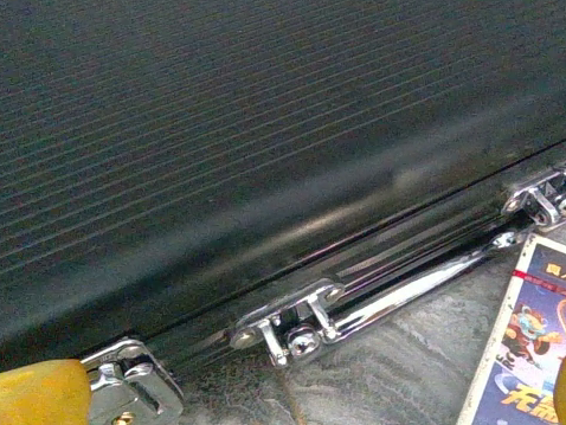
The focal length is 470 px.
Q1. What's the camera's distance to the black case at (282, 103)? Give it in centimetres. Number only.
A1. 13.6

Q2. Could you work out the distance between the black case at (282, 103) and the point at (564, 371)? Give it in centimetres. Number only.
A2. 9.7

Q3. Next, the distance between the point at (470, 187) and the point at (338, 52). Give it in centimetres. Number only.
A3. 6.0

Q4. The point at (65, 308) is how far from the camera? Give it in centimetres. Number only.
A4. 10.5

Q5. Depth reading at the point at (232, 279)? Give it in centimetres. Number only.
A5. 11.4

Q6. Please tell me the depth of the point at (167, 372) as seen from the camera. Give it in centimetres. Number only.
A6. 13.0

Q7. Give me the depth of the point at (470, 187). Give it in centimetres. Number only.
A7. 13.2

